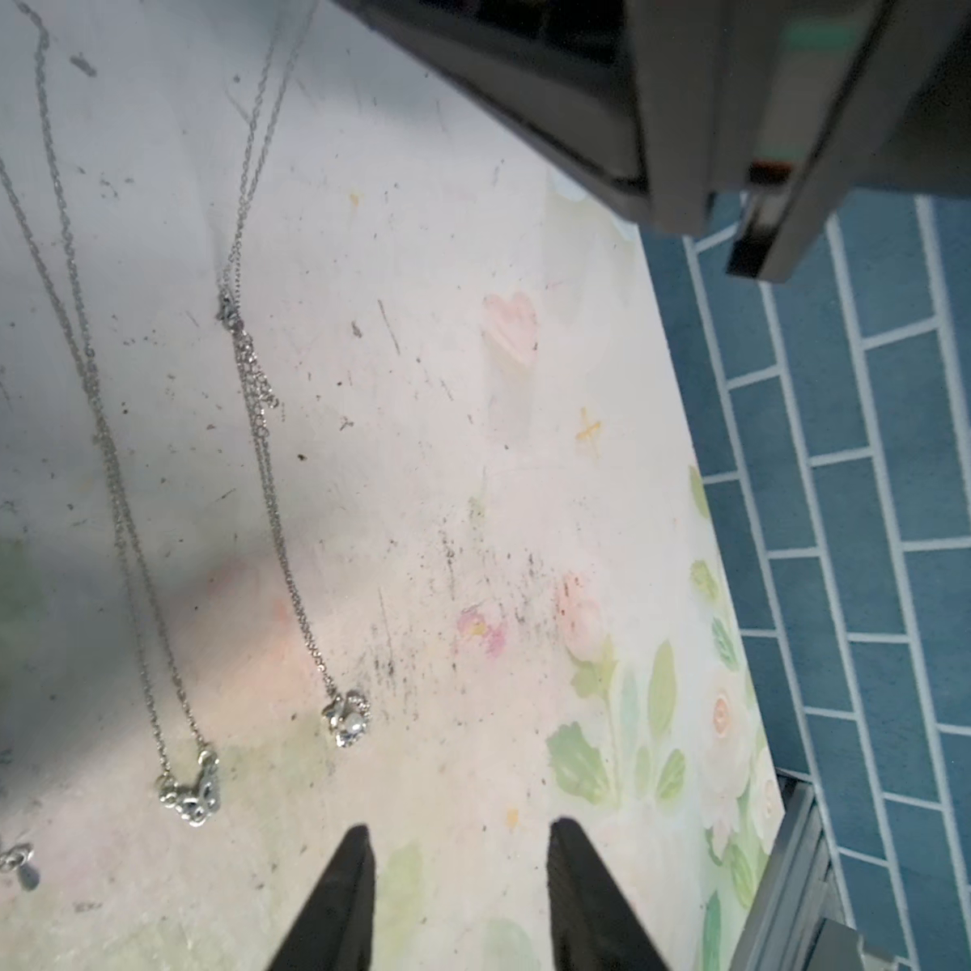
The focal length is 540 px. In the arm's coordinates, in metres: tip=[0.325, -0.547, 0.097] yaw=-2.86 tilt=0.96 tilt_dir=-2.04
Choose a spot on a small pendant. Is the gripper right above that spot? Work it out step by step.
Small pendant: at (348, 710)
Where the gripper would land: (264, 754)
Offset right in the picture: about 0.026 m
Offset up in the picture: about 0.009 m
Picture right, in the arm's axes = (cos(yaw), sin(yaw)) = (cos(-2.86), sin(-2.86)) = (-0.961, -0.278)
Picture up, in the arm's axes = (-sin(yaw), cos(yaw)) = (0.278, -0.961)
Move = offset right * picture right + offset up * picture up = 0.026 * (-0.961, -0.278) + 0.009 * (0.278, -0.961) = (-0.022, -0.016) m
Target = tip + move = (0.325, -0.547) + (-0.022, -0.016) = (0.303, -0.563) m
Length of the move = sqrt((-0.022)^2 + (-0.016)^2) = 0.027 m
Lined up (within 0.02 m)? 0.027 >= 0.02, so no
